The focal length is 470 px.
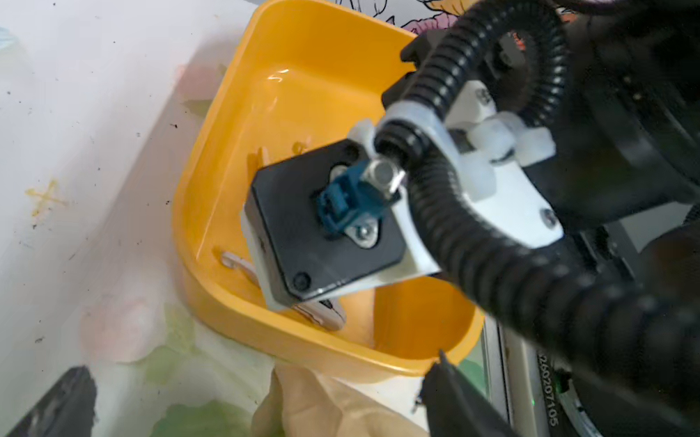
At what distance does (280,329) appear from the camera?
0.708ft

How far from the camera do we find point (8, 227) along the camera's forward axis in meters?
0.25

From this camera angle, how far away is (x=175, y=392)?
0.804 feet

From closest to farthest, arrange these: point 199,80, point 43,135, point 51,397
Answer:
point 51,397, point 43,135, point 199,80

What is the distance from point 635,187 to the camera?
150 mm

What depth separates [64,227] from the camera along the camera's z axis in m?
0.26

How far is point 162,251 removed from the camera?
0.28 metres

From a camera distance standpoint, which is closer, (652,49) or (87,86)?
(652,49)

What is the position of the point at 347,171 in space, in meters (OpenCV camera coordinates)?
(-0.002, -0.013, 0.129)

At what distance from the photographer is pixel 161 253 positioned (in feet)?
0.91

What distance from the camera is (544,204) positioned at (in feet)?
0.54

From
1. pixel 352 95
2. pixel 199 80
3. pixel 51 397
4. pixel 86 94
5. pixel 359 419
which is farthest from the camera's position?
pixel 352 95

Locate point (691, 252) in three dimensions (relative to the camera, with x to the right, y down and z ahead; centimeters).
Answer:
(14.1, 1.0, 23.4)

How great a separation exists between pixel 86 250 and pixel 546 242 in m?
0.23

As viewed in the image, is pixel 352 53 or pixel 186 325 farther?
pixel 352 53

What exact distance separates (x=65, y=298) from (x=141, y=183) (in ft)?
0.27

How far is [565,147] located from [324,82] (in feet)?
0.88

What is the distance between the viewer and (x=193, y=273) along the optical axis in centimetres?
20.9

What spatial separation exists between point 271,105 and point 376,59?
9.4cm

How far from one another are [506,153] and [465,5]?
1.232 feet

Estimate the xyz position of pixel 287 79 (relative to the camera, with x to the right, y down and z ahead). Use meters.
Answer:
(-0.054, -0.110, 0.379)

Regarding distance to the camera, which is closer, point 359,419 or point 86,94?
point 359,419

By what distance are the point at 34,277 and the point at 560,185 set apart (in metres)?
0.25
